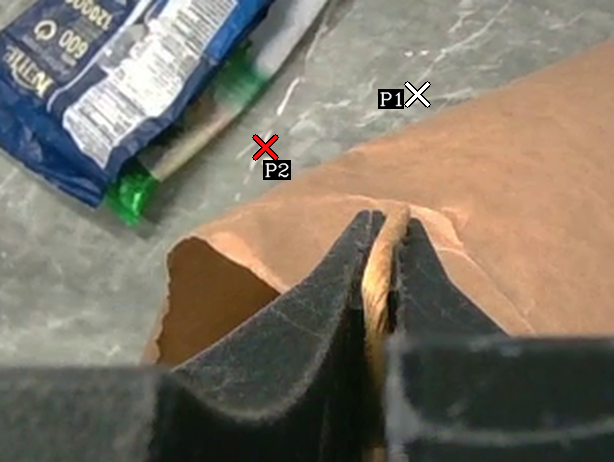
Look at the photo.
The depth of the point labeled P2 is 0.559 m.
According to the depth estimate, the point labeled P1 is 0.527 m from the camera.
